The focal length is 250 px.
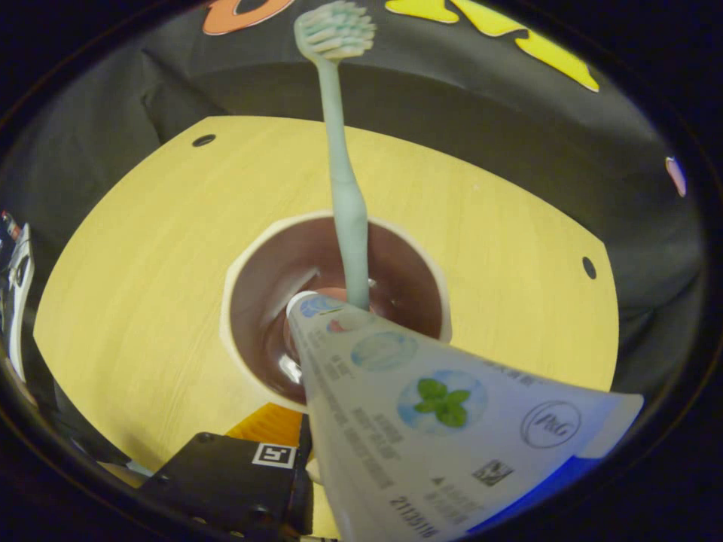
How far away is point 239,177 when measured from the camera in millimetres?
301

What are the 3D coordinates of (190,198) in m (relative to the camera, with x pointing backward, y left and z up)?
(-0.272, 0.246, 0.124)

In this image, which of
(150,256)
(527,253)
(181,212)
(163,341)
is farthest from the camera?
(527,253)

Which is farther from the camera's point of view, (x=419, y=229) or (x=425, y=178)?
(x=425, y=178)

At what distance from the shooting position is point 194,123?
14.49 inches

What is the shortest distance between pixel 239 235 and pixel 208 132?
0.371 m

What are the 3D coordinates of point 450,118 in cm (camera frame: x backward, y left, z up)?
(-34.5, -17.5, 32.4)

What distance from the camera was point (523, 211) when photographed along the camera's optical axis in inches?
14.49

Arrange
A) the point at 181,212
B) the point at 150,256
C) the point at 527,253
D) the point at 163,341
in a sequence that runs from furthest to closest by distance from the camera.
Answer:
the point at 527,253 → the point at 181,212 → the point at 150,256 → the point at 163,341

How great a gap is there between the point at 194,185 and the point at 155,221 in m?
0.089

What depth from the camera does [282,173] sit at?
0.314m

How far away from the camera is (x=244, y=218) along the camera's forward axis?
0.267 meters

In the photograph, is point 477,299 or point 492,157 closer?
point 477,299

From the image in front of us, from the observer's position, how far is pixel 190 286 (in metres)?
0.216

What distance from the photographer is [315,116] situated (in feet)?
1.282

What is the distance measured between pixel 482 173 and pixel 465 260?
0.262 m

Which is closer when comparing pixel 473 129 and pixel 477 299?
pixel 477 299

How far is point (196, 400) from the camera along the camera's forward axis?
6.40 inches

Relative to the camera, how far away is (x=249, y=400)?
17.5 centimetres

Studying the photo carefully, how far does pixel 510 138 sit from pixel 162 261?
1.967 ft

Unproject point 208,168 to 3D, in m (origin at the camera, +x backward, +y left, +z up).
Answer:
(-0.305, 0.245, 0.194)

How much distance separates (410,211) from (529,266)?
8.14 inches
